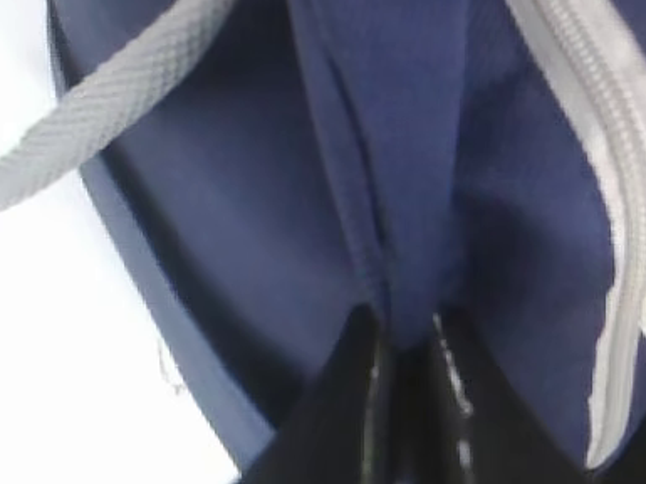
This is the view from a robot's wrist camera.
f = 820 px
Question: Depth of the spot at pixel (328, 424) from the viewer (m)? Tell me briefly.
Answer: Depth: 0.088m.

Question: How far away from the viewer does the spot at pixel (520, 415) sit (m)? Tell me briefly.
Answer: I'd estimate 0.088m.

Question: How much distance separates the camera from the spot at pixel (432, 363) (m)? Tell me briefly.
Answer: Estimated at 0.101m.

Question: Along the optical axis, what's the offset from the spot at pixel (287, 434) to the spot at pixel (128, 375) (m)? Tell me briefly.
Answer: 0.244m farther.

Question: Could you work out the distance between the spot at pixel (432, 363) and the spot at pixel (109, 457) (m)? Tell me briefly.
Answer: Roughly 0.252m in a straight line.

